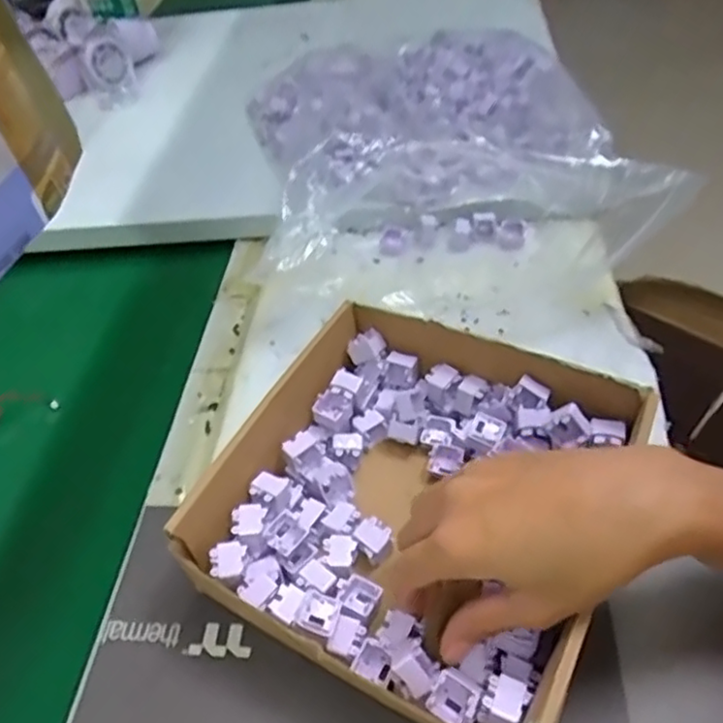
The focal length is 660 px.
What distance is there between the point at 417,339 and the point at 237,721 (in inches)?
9.63

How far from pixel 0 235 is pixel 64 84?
2.245 ft

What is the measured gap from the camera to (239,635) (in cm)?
36.4

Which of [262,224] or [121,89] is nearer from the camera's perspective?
[262,224]

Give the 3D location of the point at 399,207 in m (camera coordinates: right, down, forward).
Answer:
(0.034, -0.137, 0.590)

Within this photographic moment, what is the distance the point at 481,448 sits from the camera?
40.6cm

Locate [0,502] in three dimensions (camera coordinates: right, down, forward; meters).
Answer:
(-0.274, 0.107, 0.501)

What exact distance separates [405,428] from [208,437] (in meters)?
0.15

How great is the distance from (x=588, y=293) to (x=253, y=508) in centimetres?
31.0

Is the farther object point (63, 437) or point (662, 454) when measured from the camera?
point (63, 437)

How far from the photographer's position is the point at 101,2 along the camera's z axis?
2.902 ft

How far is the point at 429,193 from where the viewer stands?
1.857 feet

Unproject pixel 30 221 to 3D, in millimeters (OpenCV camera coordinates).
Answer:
(-129, -55, 258)

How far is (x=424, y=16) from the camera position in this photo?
3.922 ft

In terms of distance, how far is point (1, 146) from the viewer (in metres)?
0.24

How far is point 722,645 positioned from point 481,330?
0.871ft

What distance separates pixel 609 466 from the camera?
0.28m

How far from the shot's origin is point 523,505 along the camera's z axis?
0.27 m

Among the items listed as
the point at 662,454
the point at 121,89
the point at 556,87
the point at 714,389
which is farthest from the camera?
the point at 714,389

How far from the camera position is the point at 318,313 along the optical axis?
0.53 metres

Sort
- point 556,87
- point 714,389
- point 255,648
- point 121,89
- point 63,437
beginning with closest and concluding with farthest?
point 255,648
point 63,437
point 556,87
point 121,89
point 714,389

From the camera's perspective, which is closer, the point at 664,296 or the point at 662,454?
the point at 662,454

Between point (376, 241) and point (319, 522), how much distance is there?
0.30 meters
